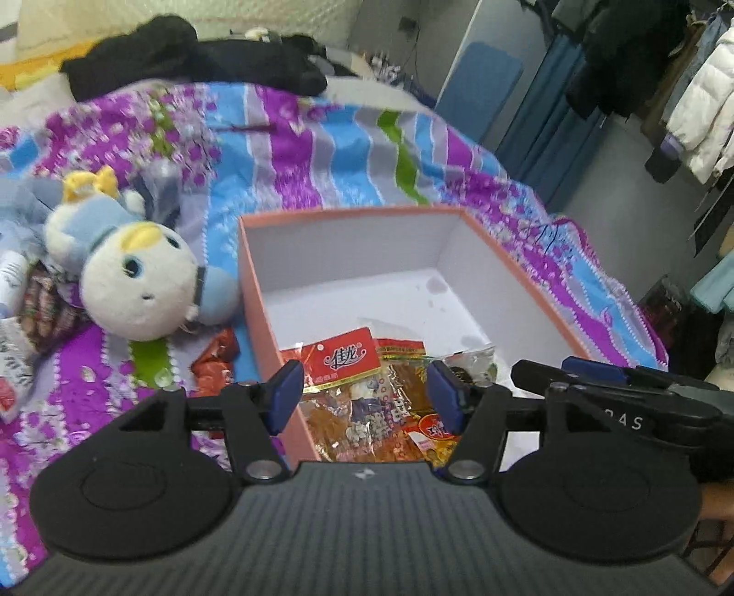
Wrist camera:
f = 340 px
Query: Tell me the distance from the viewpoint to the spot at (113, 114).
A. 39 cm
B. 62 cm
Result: A. 39 cm
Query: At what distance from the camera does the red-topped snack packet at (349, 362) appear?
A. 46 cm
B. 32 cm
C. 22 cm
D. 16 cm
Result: B. 32 cm
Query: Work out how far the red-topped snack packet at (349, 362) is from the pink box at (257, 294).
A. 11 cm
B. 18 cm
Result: A. 11 cm
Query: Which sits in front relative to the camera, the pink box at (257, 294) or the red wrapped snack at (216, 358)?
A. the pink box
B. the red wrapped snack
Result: A. the pink box
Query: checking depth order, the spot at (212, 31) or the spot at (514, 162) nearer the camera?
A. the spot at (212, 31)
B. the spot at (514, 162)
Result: A. the spot at (212, 31)
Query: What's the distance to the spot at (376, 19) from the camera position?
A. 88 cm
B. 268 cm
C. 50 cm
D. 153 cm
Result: D. 153 cm
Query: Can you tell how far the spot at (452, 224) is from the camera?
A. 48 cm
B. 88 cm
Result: A. 48 cm
